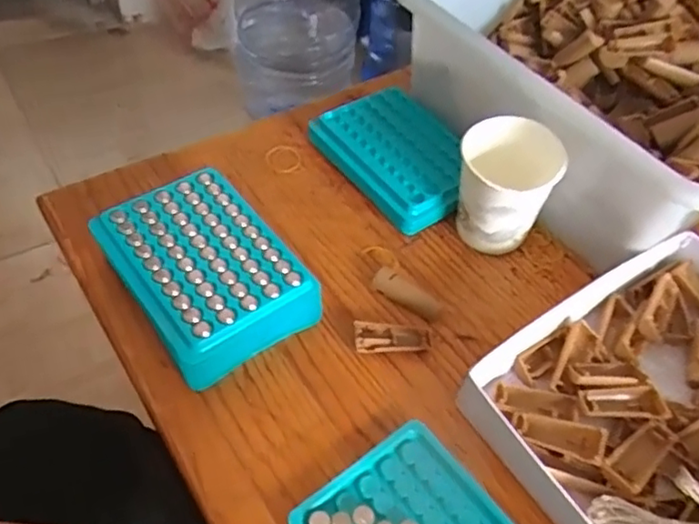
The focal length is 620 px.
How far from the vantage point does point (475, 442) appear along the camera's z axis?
368mm

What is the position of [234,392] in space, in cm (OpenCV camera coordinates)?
(-6.9, 7.8, 36.9)

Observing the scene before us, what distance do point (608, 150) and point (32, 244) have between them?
1.013m

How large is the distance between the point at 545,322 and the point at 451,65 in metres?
0.222

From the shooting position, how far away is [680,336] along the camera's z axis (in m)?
0.414

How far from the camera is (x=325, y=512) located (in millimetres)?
323

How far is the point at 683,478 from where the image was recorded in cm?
32.8

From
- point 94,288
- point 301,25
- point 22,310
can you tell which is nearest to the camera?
point 94,288

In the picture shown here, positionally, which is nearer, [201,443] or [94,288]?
[201,443]

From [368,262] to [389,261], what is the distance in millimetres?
15

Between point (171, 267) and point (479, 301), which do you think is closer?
point (171, 267)

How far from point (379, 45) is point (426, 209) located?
1.076m

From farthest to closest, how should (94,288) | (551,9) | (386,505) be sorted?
(551,9)
(94,288)
(386,505)

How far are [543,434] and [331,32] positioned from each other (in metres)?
1.031

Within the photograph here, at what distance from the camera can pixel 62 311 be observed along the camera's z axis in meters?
1.052

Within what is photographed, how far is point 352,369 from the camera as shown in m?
0.382

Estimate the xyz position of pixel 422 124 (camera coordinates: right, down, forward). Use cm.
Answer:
(5.9, -11.2, 50.0)

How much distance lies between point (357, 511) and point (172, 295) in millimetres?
159

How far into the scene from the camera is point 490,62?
448 mm

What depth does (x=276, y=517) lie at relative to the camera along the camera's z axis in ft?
1.058

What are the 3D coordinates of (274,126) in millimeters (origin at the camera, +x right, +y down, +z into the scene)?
(-64, -116, 529)

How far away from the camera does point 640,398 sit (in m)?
0.375

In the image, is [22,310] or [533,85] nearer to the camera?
[533,85]
